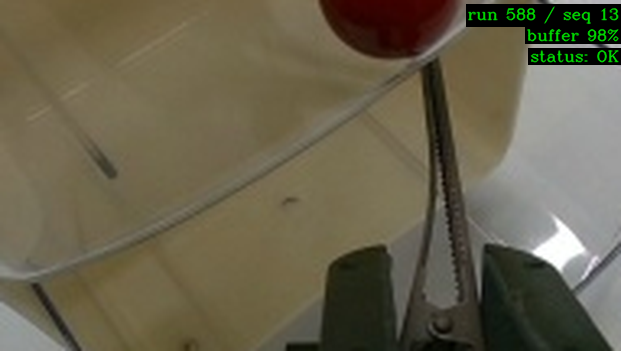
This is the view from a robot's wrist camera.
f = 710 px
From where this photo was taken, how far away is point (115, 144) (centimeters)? 23.5 cm
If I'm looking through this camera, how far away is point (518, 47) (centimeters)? 17.3 cm
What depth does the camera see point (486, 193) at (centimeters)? 22.7 cm
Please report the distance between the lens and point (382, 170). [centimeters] 21.8 cm
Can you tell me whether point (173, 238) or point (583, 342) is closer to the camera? point (583, 342)
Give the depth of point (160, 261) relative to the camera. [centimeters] 21.0 cm
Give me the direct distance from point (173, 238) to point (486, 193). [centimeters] 9.9 cm
